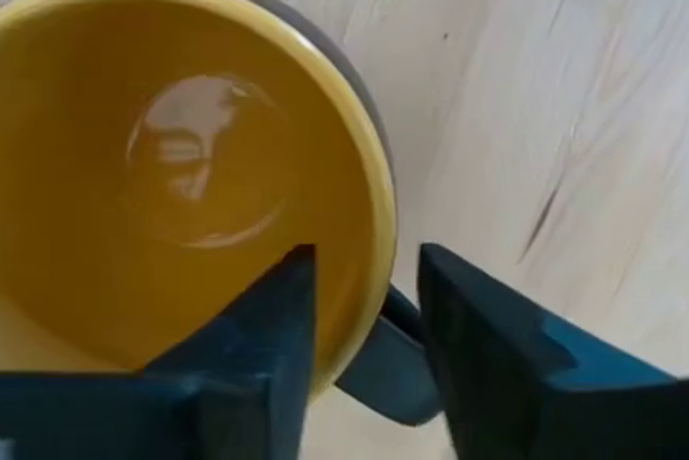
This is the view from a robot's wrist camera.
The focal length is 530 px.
[request] If we only count the gripper's forward direction, how far is the yellow-lined mug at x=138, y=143 from the fingertips?
[reply] 52 mm
[request] you're the gripper. is the handle at x=385, y=378 less than 20 mm from your fingertips?
[reply] no
[request] What's the sideways correction so the jaws line up with the yellow-lined mug?
[reply] 62 mm left
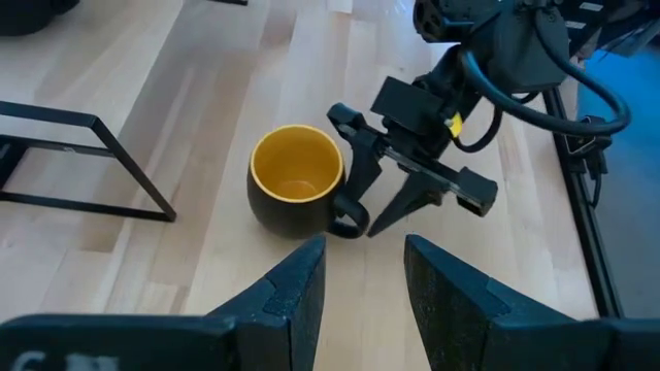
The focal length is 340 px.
[request] If we only count the gripper's forward direction, how far is the yellow-lined mug from the fingertips?
[reply] 259 mm
[request] you're the gripper. is the handle at x=347, y=206 less than 470 mm from your fingertips?
[reply] yes
[request] What's the sideways correction so the jaws line up with the yellow-lined mug?
[reply] 52 mm left
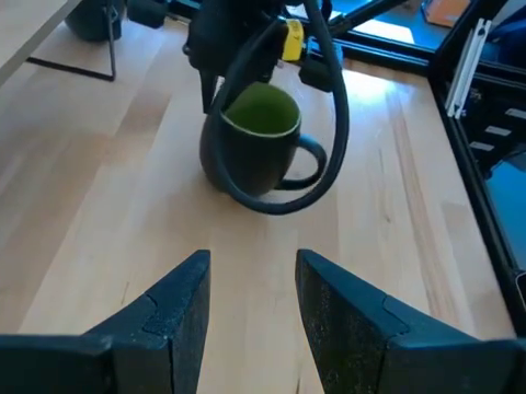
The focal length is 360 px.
[request] If we only count the gripper's forward direction, how far is the black mug from the fingertips?
[reply] 280 mm
[request] What's the sideways correction so the jaws line up with the black mug?
[reply] 39 mm right
